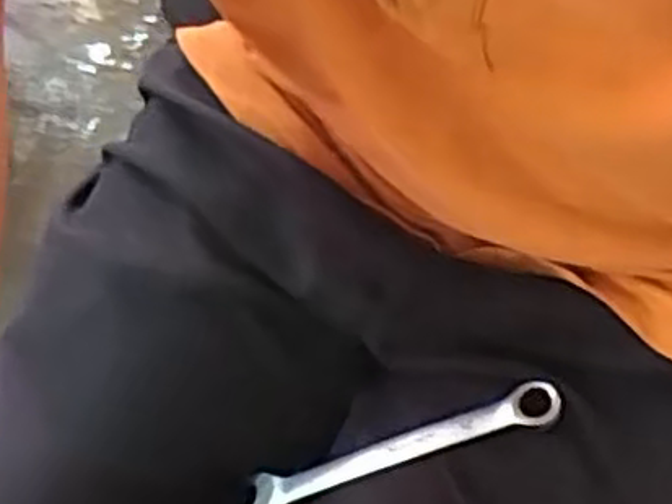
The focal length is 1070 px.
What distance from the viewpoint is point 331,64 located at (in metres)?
0.393

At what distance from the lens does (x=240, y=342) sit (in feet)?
1.571

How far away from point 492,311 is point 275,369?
107 millimetres

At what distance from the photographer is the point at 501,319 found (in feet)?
1.429

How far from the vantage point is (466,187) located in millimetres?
406

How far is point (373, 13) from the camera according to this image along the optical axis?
366mm

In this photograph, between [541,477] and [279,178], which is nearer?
[541,477]

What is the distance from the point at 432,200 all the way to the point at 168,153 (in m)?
0.137

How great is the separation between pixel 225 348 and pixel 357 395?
2.60 inches

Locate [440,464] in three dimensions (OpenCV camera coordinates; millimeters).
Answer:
(43, 87, 440)

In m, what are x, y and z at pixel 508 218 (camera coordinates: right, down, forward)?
(0.065, -0.013, 0.403)

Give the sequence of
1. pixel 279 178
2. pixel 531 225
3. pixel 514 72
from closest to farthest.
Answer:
pixel 514 72 → pixel 531 225 → pixel 279 178

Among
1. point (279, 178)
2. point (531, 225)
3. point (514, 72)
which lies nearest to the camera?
point (514, 72)

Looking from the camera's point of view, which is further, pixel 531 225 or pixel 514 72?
pixel 531 225

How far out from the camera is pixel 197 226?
0.475 m

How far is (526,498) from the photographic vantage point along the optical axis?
42.3cm

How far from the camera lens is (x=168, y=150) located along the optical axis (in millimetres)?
493

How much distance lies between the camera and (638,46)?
284 millimetres

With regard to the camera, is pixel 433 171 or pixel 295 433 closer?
pixel 433 171

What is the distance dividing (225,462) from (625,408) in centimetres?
17.7

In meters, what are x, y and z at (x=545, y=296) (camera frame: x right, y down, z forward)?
(0.085, 0.018, 0.432)

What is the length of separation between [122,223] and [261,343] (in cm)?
8.1

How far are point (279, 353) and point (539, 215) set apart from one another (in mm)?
146
